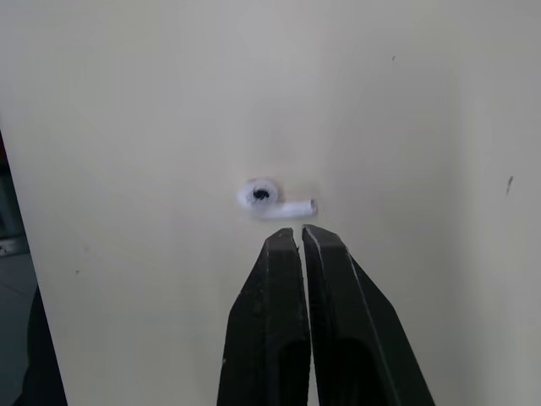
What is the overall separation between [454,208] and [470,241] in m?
0.016

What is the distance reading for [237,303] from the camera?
68 millimetres

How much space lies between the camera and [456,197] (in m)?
0.139

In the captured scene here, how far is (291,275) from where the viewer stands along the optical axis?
0.231ft

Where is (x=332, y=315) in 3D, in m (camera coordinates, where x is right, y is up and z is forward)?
(0.012, -0.021, 0.062)

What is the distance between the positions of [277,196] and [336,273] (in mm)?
74

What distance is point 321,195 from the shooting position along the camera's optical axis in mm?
141

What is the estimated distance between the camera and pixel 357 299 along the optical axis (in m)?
0.066

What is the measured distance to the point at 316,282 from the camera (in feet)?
0.243

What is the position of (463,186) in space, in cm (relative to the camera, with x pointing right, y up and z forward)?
(8.4, 0.8, 13.9)

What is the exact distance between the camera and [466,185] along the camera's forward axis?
0.455 ft

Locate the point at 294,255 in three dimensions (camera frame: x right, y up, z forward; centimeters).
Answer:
(0.6, -1.2, 7.7)

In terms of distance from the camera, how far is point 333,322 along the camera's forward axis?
61mm

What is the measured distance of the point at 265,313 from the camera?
63 mm
